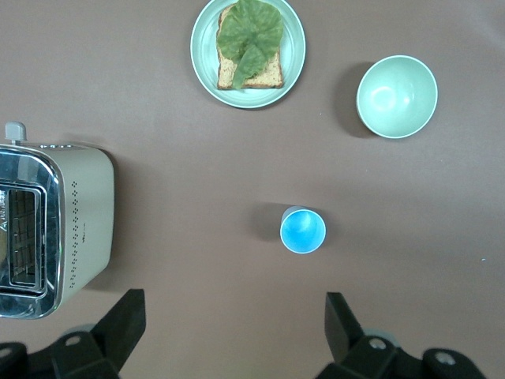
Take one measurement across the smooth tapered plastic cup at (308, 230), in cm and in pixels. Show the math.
Actual size ~ 8.2 cm
Endpoints: (280, 230), (325, 230)
Size in the image = 325 - 280 = 45 px
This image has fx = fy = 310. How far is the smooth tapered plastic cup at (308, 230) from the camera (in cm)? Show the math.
Distance = focal length * actual size / size in the image = 310 * 8.2 / 45 = 56.5 cm
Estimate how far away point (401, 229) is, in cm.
60.2
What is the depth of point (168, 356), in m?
0.649
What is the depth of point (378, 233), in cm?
60.4
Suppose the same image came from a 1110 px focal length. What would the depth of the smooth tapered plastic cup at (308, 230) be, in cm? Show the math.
Distance = focal length * actual size / size in the image = 1110 * 8.2 / 45 = 202.3 cm
